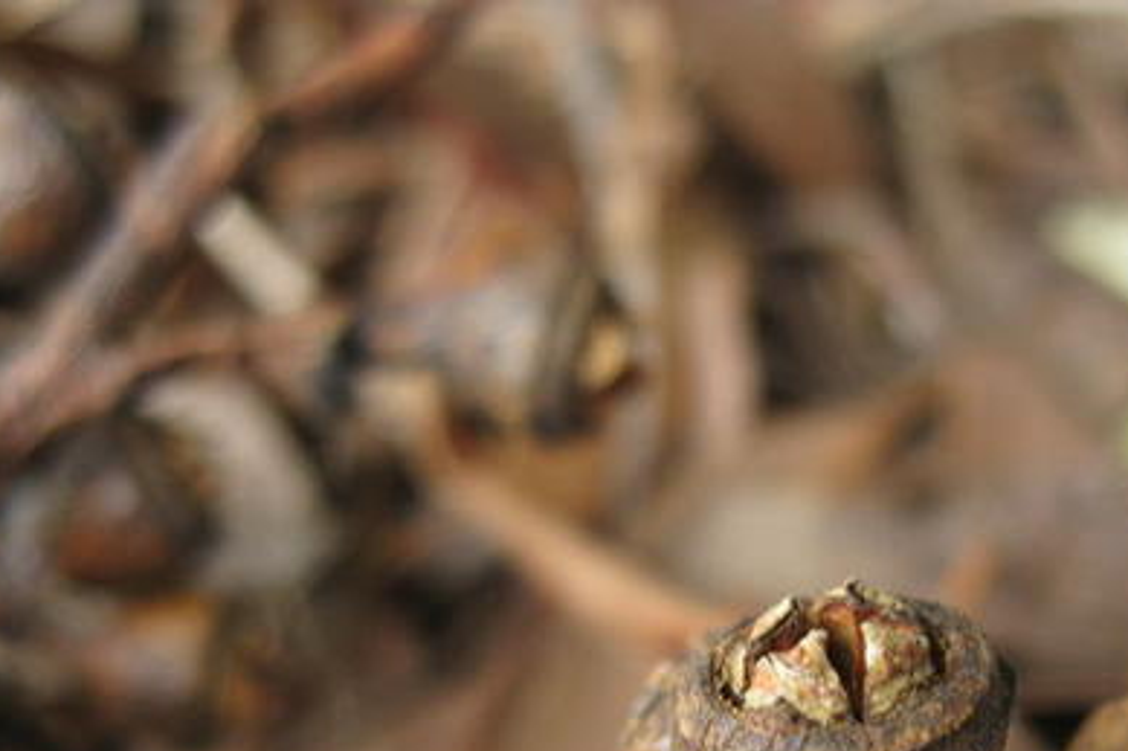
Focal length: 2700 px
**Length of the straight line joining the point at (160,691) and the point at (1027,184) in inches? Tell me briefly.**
Roughly 2 in in a straight line.

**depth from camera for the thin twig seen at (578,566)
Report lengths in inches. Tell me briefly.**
The camera is 4 in from the thin twig seen at (578,566).

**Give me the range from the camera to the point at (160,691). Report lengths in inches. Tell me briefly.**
It's 4 in away.

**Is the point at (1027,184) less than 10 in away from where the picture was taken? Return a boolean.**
true

